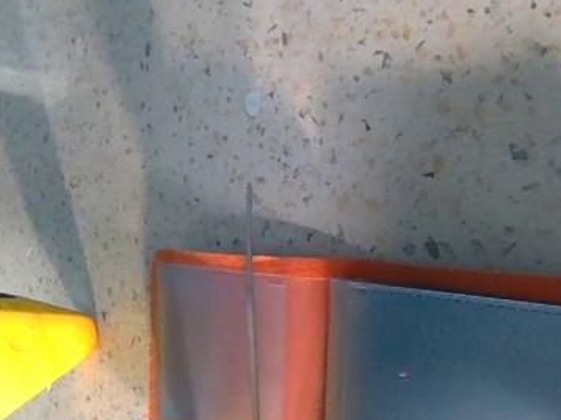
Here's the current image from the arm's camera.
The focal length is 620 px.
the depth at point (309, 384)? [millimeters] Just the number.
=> 147
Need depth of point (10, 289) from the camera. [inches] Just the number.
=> 13
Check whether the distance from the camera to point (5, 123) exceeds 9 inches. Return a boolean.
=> true
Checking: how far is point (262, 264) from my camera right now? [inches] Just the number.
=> 6
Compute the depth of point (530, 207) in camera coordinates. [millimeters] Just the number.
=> 119
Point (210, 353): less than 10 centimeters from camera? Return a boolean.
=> false
